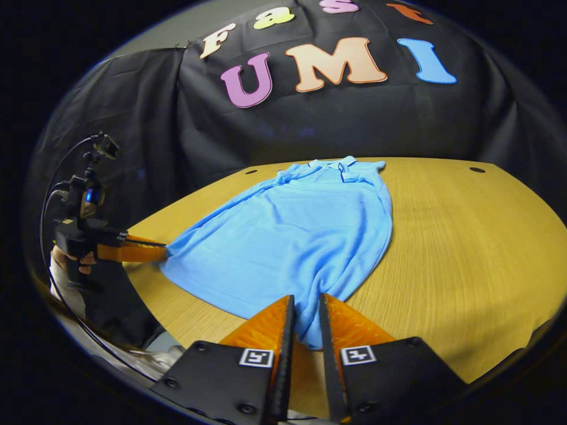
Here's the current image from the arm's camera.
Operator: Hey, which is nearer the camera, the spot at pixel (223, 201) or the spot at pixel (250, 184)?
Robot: spot at pixel (223, 201)
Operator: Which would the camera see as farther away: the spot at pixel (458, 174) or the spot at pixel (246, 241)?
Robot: spot at pixel (458, 174)
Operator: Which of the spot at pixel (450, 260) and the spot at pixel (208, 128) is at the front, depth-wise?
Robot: spot at pixel (450, 260)
